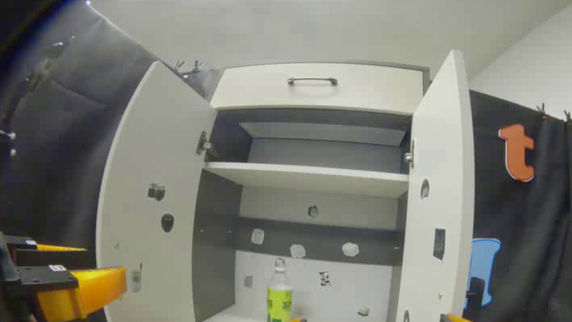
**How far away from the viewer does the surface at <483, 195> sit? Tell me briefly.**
720 mm or so.

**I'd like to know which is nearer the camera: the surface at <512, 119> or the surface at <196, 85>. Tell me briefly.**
Should be the surface at <512, 119>.

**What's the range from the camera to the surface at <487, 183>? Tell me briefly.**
Close to 726 mm.

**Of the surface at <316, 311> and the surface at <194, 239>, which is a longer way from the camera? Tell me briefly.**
Farther: the surface at <316, 311>

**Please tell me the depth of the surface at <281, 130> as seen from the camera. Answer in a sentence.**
It's about 773 mm away.

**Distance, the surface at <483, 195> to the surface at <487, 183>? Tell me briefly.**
About 56 mm apart.

